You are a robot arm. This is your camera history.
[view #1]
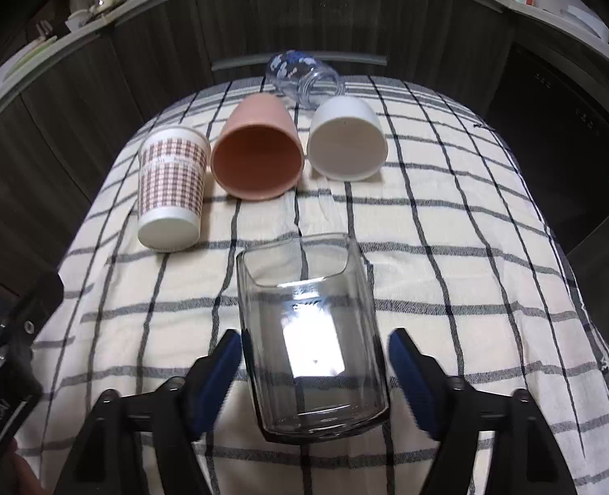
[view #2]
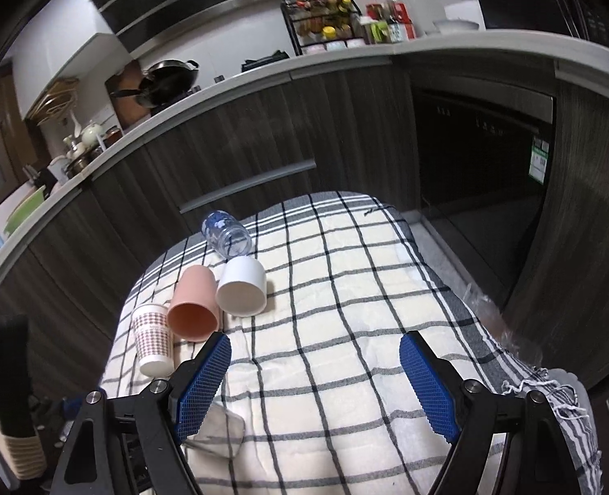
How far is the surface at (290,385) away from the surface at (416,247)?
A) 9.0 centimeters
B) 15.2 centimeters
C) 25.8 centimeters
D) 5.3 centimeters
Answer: C
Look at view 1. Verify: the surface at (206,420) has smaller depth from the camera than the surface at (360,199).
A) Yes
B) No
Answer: A
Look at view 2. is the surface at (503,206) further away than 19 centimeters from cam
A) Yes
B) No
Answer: A
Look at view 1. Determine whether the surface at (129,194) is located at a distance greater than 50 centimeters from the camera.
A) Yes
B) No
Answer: B
